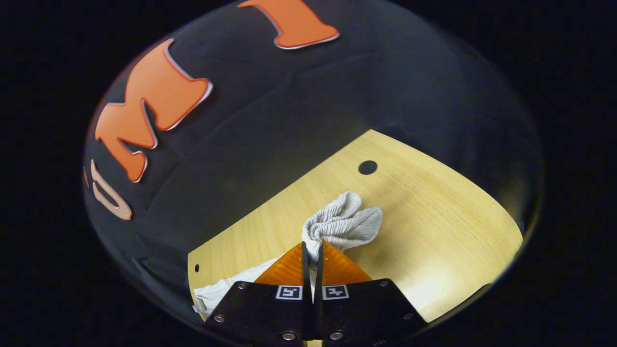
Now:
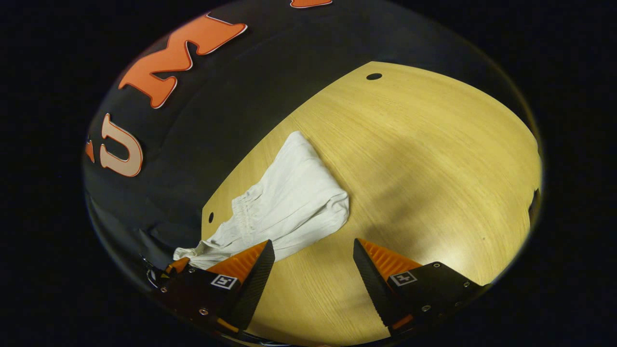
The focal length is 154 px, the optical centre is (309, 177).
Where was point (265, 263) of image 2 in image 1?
on the gripper
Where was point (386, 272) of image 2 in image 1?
on the gripper
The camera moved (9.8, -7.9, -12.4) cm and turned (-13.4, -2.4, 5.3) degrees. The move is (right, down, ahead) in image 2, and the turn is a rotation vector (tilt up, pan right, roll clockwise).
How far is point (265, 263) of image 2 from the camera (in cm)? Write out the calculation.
Same point in image 1: it moves with the camera, so can't triangulate
Depth ≈ 11.1 cm
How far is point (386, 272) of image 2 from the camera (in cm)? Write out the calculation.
Same point in image 1: it moves with the camera, so can't triangulate
Depth ≈ 7.6 cm
